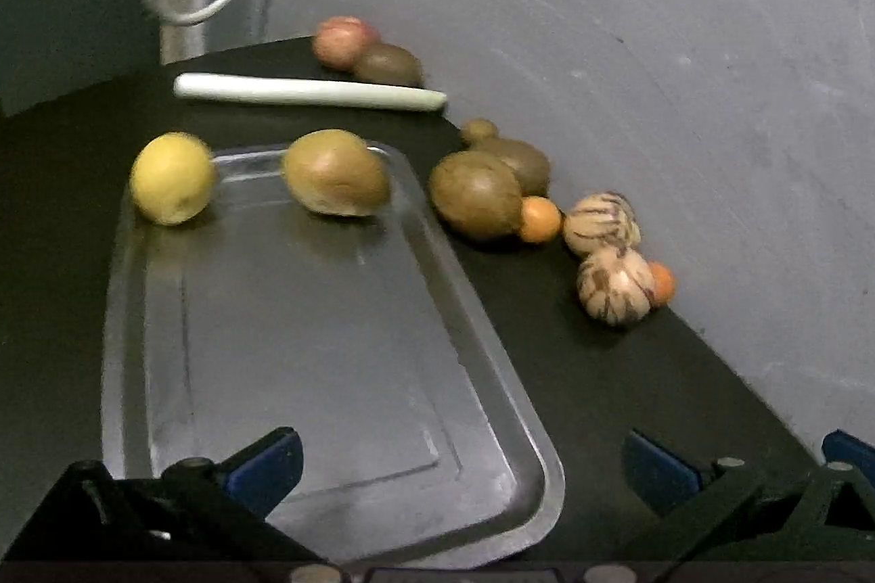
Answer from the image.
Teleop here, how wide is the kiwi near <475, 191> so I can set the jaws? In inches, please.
Measured across, the kiwi near <475, 191> comes to 2.2 in.

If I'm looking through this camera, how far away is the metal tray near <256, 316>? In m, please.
The distance from the camera to the metal tray near <256, 316> is 0.269 m.

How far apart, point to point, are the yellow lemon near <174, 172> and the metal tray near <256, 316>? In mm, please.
The distance separating the yellow lemon near <174, 172> and the metal tray near <256, 316> is roughly 106 mm.

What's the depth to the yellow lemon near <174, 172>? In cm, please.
The yellow lemon near <174, 172> has a depth from the camera of 26.2 cm.

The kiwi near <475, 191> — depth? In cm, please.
The kiwi near <475, 191> appears at a camera distance of 31.4 cm.

